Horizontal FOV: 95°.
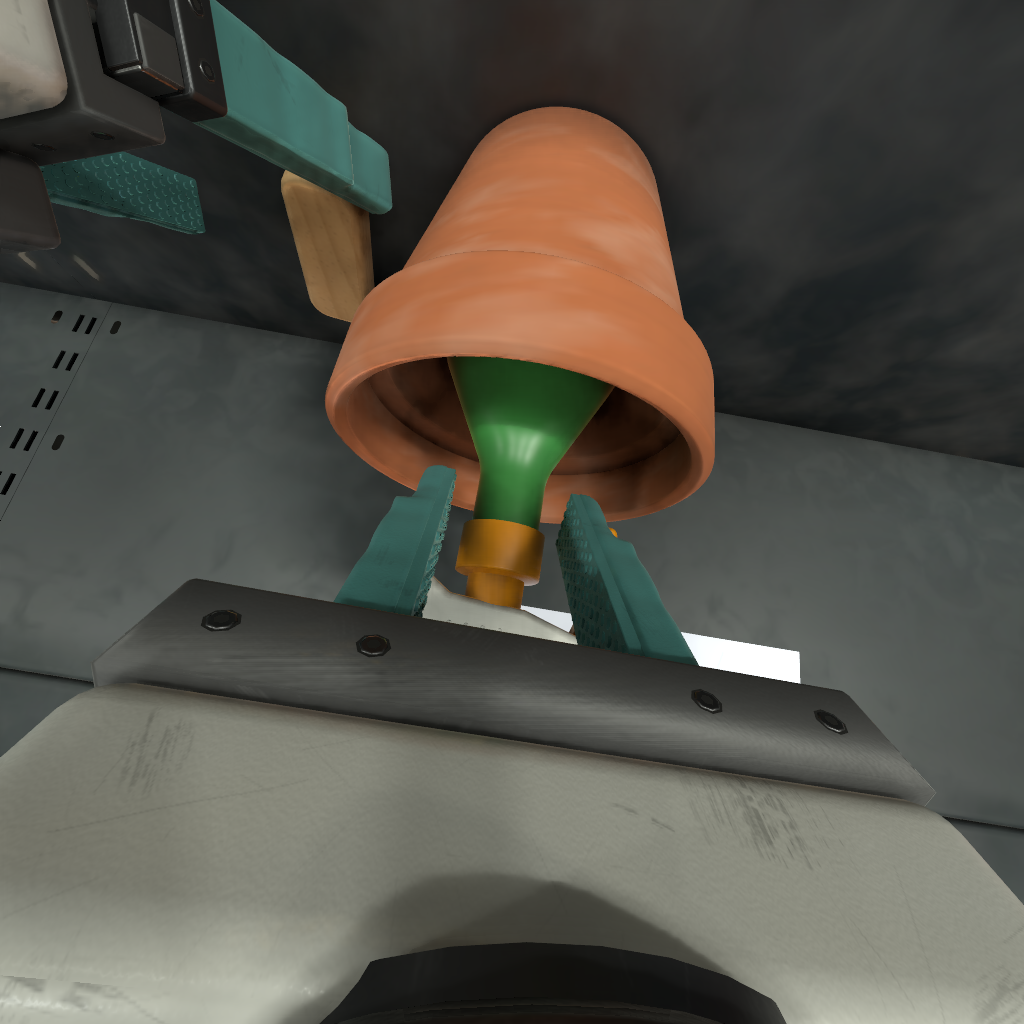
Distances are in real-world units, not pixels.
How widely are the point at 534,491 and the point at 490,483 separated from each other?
1.7cm

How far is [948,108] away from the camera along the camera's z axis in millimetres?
175

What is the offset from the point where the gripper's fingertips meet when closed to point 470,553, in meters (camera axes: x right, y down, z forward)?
(-0.014, 0.017, -0.013)

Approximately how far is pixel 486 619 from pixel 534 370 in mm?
99

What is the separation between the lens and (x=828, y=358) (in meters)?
0.307

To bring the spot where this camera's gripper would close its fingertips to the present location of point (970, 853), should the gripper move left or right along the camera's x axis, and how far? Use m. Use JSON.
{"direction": "right", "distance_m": 0.056}

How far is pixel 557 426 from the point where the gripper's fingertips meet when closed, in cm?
3.8

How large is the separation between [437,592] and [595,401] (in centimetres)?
10.2

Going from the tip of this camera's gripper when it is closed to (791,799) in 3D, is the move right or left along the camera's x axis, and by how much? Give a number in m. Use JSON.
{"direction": "right", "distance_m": 0.036}

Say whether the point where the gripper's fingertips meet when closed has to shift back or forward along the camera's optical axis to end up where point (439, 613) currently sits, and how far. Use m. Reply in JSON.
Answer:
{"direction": "back", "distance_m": 0.021}

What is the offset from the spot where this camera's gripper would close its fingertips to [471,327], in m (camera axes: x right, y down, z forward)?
(-0.009, -0.049, -0.059)

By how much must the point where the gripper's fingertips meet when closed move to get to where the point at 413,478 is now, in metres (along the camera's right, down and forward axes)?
(-0.049, -0.016, 0.057)

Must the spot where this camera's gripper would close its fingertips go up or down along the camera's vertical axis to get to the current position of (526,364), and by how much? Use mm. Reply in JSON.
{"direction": "up", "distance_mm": 58}

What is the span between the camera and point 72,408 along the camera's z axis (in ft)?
1.127

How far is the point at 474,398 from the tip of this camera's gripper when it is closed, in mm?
47

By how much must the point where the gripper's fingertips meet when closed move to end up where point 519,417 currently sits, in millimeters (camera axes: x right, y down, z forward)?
(5, -36, -2)

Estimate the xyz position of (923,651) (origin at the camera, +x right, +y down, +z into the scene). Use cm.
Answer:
(29.9, 10.1, 34.1)

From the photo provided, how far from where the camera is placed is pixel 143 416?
13.63 inches

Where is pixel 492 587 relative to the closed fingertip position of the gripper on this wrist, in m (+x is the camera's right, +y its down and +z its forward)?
(-0.005, 0.029, -0.015)

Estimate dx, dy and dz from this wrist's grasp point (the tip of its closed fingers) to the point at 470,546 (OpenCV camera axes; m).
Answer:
(-0.014, 0.014, -0.012)
